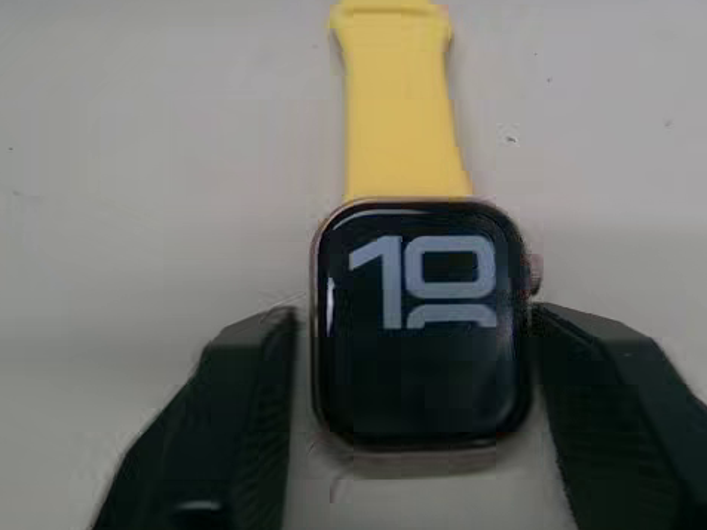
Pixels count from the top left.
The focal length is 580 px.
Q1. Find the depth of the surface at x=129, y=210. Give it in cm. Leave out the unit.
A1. 11.0

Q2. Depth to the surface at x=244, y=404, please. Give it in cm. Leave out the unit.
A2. 6.9

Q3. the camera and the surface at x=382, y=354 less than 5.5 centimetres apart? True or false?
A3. False.

